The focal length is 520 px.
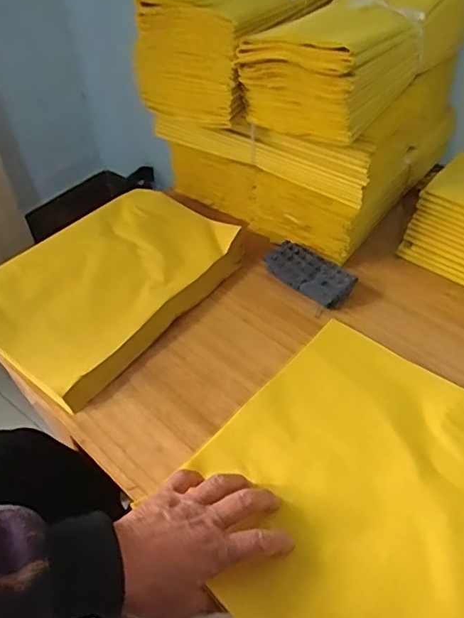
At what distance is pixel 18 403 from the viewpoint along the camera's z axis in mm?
1052

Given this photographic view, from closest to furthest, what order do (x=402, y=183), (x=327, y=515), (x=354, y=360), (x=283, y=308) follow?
(x=327, y=515), (x=354, y=360), (x=283, y=308), (x=402, y=183)

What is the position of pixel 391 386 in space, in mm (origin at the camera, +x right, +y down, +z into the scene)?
(160, 77, 526)

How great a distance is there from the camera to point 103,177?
4.480 feet

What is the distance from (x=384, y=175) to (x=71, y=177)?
972mm

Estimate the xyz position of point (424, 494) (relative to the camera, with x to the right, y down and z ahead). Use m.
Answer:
(0.165, 0.158, 0.453)

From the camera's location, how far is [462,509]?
1.457 ft

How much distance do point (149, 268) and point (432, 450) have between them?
0.357 m

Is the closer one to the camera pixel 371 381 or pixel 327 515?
pixel 327 515

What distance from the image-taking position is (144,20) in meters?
0.575

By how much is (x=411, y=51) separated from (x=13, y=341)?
1.738 ft

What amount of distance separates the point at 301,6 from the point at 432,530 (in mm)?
568

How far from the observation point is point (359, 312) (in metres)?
0.597

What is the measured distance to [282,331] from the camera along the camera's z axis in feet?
1.899

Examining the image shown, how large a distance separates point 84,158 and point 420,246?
1.006m

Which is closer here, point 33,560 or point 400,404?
point 33,560

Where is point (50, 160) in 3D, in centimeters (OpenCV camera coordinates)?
(-46.4, -38.1, 131.5)

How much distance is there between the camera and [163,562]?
0.361m

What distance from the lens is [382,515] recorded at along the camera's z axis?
446 millimetres

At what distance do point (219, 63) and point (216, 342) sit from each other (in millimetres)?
311

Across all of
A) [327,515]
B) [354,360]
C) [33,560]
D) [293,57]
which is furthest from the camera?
[354,360]

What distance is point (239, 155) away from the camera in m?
0.639
